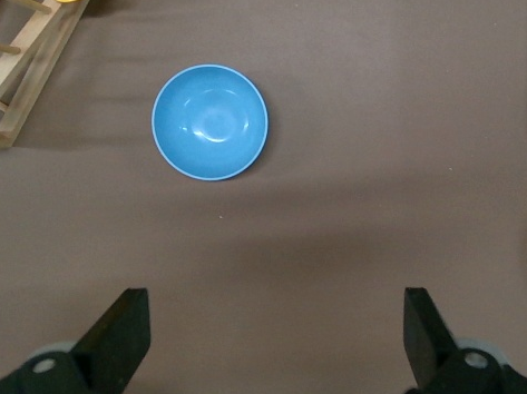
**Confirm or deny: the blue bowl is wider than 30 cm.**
no

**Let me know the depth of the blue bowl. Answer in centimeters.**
53.5 cm

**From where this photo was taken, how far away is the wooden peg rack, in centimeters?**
48.1 cm

